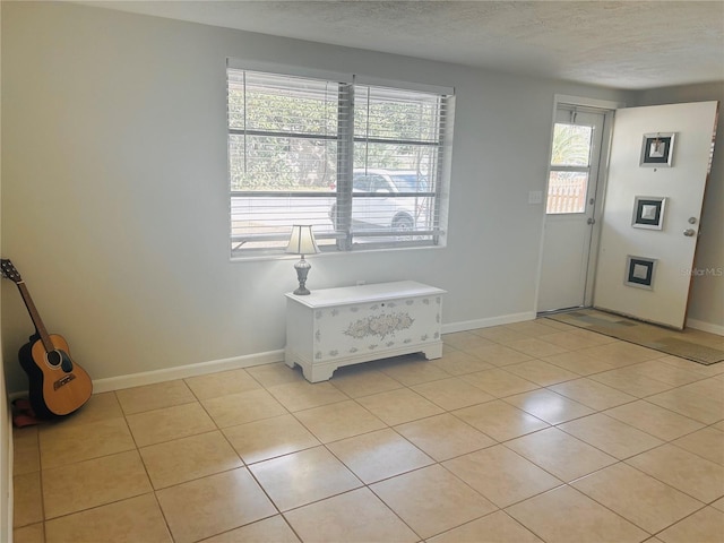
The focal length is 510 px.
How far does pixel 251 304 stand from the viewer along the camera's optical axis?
140 inches

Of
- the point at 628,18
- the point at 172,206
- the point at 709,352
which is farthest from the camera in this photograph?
the point at 709,352

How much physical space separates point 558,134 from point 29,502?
4.83m

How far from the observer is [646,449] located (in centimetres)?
267

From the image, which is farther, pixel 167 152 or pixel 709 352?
pixel 709 352

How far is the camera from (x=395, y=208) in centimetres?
409

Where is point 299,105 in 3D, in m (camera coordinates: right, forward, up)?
(-0.43, 3.51, 1.13)

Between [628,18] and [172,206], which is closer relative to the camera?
[628,18]

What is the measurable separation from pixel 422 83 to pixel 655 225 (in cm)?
270

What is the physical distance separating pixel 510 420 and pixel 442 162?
2187mm

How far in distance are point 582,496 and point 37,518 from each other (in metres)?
2.25

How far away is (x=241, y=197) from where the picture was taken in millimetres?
3430

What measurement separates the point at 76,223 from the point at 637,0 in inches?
123

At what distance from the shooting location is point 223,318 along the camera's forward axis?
3.47 m

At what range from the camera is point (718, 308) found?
185 inches

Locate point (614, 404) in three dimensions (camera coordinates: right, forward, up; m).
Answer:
(1.58, 3.20, -0.83)

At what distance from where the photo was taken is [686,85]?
15.6 ft

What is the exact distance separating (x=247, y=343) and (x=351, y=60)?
2115mm

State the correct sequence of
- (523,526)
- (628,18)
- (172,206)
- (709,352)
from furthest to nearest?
1. (709,352)
2. (172,206)
3. (628,18)
4. (523,526)

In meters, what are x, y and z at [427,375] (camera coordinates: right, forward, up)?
(0.45, 3.57, -0.72)

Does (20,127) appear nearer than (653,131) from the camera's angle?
Yes

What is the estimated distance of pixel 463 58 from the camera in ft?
12.5

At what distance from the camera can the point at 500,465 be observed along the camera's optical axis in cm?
248
